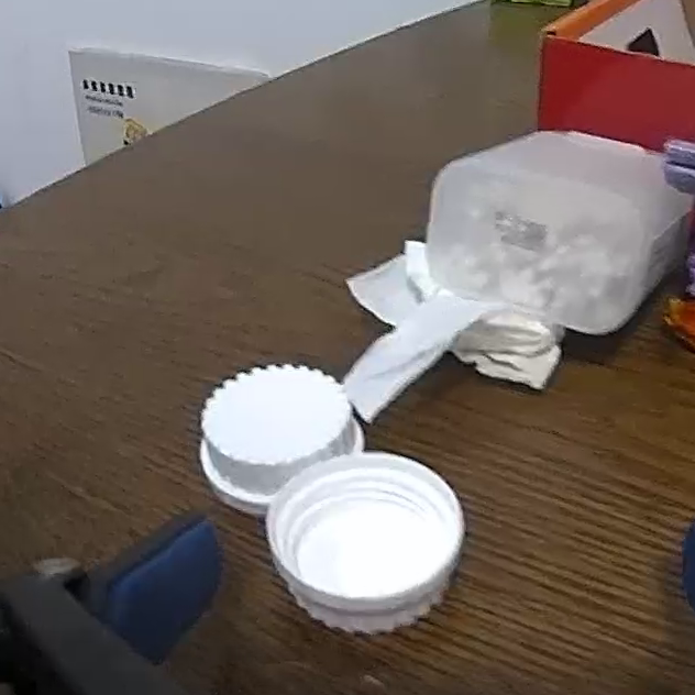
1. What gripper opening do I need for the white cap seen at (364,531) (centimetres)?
4.0 centimetres
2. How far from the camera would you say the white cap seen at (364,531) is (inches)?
6.5 inches
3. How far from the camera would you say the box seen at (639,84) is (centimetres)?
28.4 centimetres
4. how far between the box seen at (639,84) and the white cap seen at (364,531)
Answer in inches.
7.7 inches
